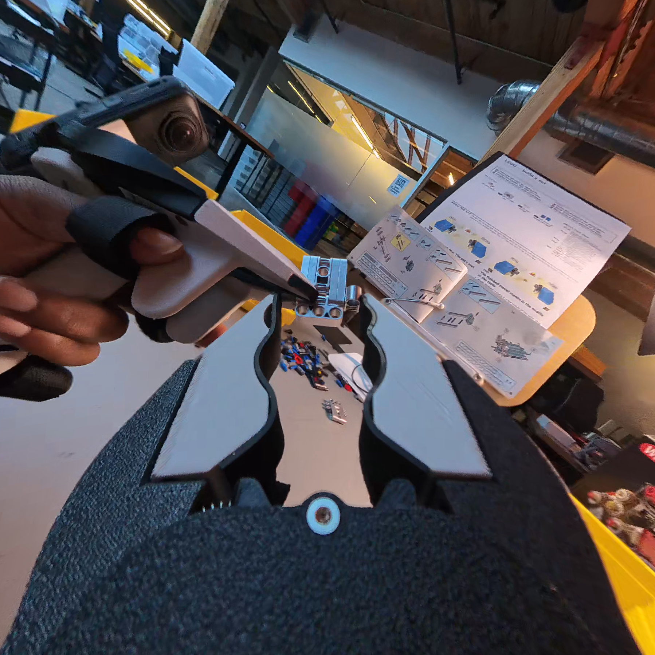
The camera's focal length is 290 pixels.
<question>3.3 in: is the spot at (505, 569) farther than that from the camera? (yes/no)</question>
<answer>no</answer>
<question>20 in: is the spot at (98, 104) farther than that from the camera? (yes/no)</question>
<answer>no</answer>
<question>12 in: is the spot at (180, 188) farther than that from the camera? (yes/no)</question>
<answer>no</answer>
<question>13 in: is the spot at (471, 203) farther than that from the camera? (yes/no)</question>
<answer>yes</answer>
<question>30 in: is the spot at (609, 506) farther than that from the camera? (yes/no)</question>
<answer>no</answer>
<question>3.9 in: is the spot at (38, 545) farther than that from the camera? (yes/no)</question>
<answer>yes</answer>
